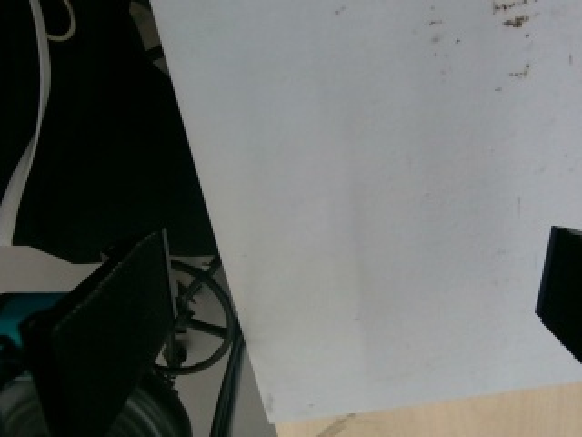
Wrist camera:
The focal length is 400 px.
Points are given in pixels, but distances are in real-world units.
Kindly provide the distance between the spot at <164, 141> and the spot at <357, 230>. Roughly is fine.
25 centimetres

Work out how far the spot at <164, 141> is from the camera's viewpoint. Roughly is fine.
43 centimetres

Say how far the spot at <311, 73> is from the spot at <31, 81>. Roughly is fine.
24 centimetres

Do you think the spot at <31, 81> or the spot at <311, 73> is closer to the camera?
the spot at <311, 73>

